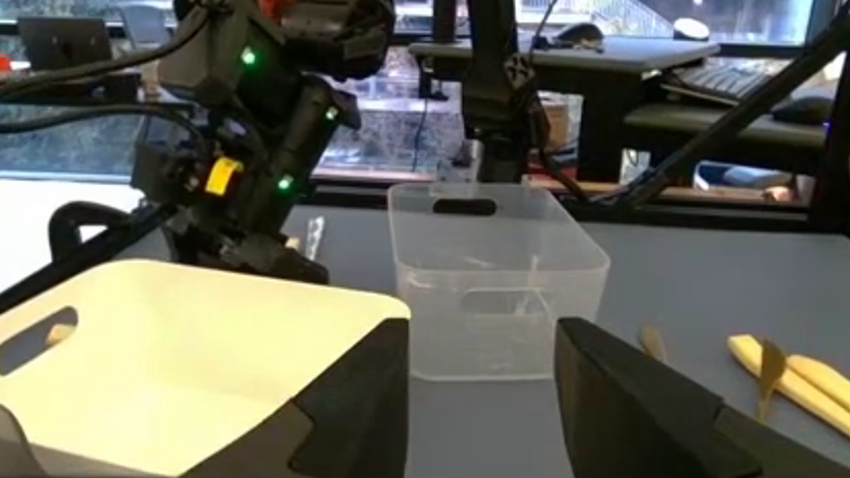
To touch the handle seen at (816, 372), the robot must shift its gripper 246 millimetres to the right, 178 millimetres down and 274 millimetres forward.
